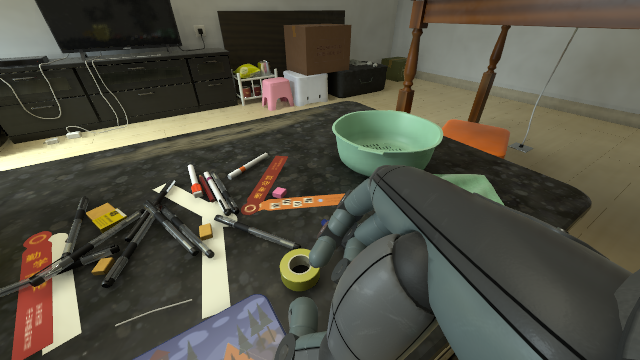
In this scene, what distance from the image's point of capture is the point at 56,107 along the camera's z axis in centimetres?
164.4

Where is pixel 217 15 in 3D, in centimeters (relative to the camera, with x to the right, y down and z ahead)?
(-87.8, -140.9, 214.5)

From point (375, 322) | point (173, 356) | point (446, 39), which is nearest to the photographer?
point (375, 322)

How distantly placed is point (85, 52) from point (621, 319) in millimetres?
2575

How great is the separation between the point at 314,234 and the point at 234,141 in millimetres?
378

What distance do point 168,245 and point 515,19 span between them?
1044 millimetres

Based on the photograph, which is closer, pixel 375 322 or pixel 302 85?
pixel 375 322

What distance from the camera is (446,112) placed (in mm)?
2072

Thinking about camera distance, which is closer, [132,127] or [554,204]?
[554,204]

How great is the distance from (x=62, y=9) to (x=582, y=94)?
3.694 meters

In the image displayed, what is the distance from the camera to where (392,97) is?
96.22 inches

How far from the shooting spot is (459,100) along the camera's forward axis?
2347 millimetres

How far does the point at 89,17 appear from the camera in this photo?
64.45 inches

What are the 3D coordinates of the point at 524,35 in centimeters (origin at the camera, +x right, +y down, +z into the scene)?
(174.6, -123.3, 213.7)

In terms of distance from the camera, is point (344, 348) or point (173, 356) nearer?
point (344, 348)

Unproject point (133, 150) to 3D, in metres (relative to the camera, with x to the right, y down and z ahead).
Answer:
(-0.439, -0.069, 0.589)

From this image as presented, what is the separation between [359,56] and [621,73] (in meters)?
2.253

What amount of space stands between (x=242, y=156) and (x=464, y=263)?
54.4cm

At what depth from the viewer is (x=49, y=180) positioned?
0.485 m

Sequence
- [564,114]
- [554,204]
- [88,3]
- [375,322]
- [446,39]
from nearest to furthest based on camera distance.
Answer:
[375,322], [554,204], [88,3], [564,114], [446,39]

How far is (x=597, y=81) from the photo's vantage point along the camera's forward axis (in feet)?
6.119

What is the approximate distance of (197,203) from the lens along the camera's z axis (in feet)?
1.385

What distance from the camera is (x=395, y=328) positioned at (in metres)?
0.081
